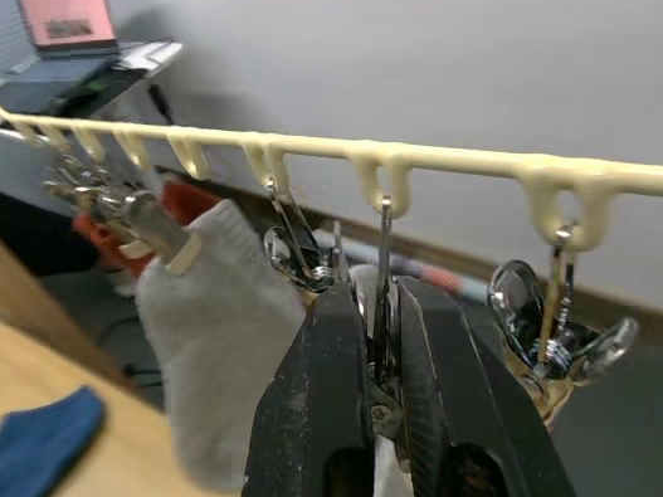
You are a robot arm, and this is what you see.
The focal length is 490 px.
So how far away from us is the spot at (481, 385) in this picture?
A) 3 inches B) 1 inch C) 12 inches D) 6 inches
A
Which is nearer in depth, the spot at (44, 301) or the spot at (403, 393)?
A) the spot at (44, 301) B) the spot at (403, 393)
B
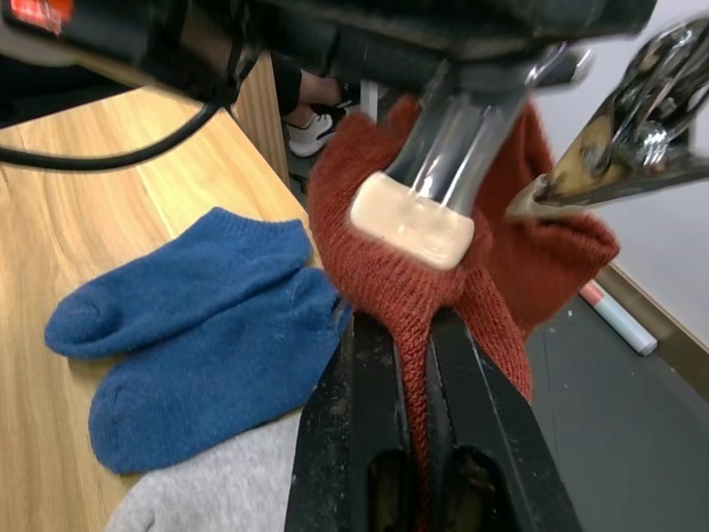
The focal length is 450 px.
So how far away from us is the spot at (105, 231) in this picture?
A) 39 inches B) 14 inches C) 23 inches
B
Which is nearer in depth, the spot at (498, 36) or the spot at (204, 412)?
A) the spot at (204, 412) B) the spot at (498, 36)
B
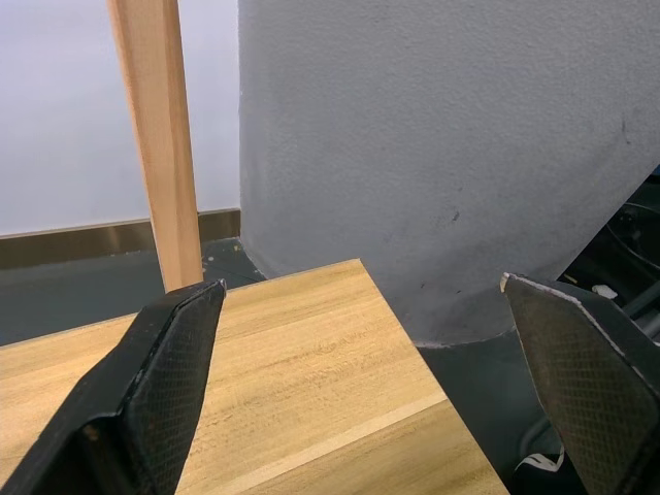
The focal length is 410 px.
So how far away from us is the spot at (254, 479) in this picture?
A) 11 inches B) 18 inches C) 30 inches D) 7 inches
D
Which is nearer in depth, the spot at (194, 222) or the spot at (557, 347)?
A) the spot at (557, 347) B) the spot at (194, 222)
A
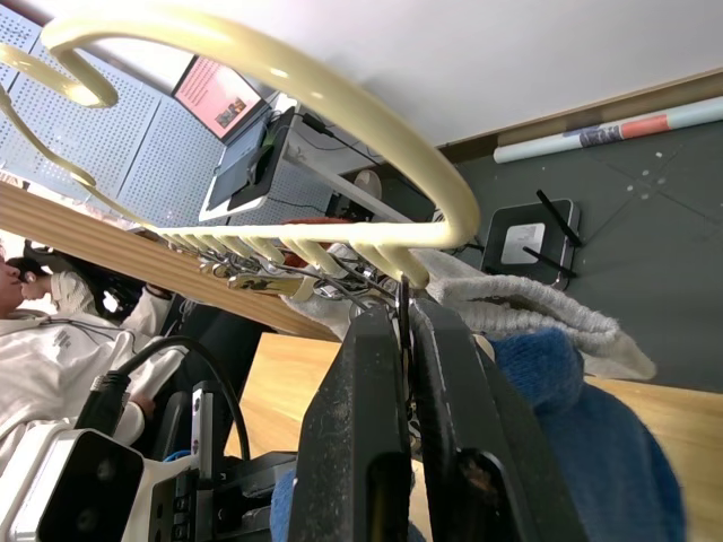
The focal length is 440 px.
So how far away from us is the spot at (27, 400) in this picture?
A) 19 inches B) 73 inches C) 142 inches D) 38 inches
D
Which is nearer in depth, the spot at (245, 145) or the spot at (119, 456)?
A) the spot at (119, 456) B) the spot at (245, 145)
A
